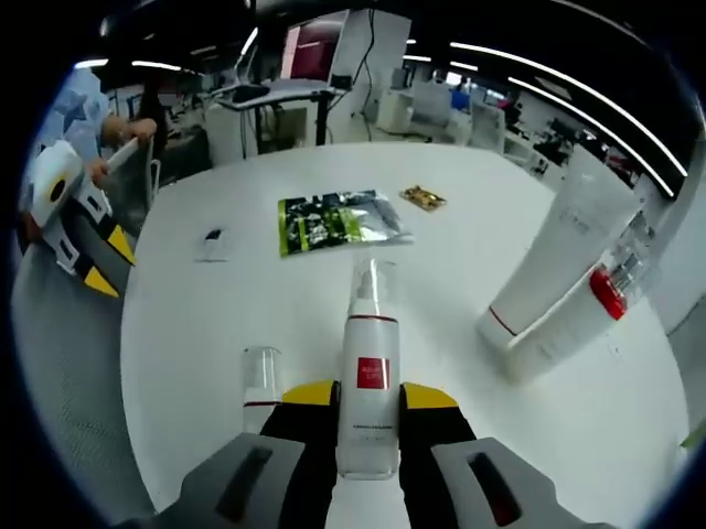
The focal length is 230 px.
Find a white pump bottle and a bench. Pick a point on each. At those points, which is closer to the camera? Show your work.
White pump bottle: at (366, 375), depth ≈ 10.0 cm
Bench: at (463, 265), depth ≈ 27.0 cm
Comparison: 10.0 < 27.0
Closer to the camera: white pump bottle
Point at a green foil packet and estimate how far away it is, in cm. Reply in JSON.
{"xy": [337, 220], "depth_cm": 28.1}
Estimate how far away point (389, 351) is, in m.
0.110
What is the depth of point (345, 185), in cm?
35.3
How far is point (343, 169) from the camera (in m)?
0.395
